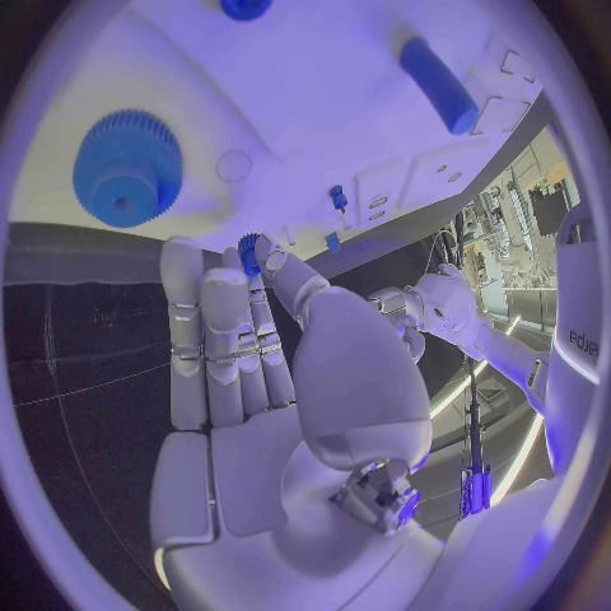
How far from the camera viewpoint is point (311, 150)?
9.6 centimetres

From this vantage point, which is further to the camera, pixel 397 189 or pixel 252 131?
pixel 397 189

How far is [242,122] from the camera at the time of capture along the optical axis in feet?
0.217

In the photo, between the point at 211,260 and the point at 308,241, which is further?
the point at 308,241

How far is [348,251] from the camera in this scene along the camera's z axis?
0.393m

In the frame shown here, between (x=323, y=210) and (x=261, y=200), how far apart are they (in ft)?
0.263

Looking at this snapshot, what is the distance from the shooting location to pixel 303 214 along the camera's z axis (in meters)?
0.178

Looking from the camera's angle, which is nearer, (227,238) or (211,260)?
(227,238)

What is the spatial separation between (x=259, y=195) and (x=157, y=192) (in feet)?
0.262

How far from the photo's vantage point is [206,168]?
0.271 ft

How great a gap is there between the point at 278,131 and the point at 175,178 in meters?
0.058

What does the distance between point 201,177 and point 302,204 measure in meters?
0.098

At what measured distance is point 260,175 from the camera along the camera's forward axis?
0.349ft

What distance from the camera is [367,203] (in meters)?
0.177

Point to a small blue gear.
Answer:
[248,246]

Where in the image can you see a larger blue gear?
[126,167]

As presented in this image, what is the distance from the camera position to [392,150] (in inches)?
4.41

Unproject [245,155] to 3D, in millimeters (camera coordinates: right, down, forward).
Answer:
(-33, -73, 87)

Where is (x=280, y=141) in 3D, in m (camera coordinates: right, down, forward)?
(-0.011, -0.073, 0.079)
